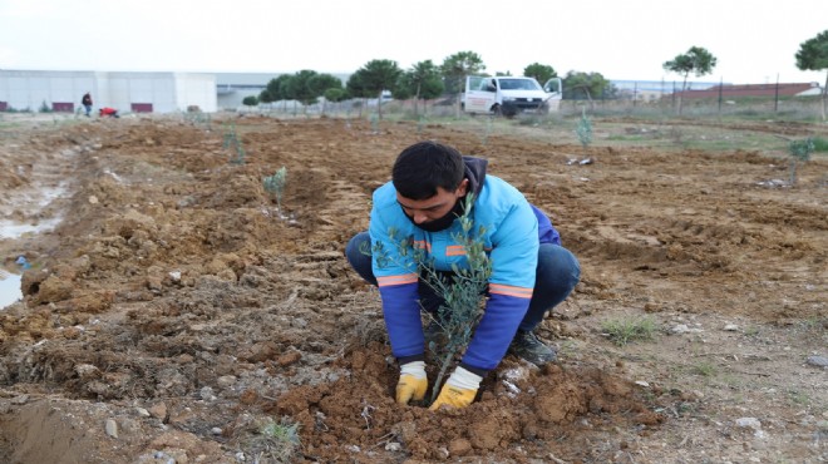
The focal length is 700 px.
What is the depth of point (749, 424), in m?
2.498
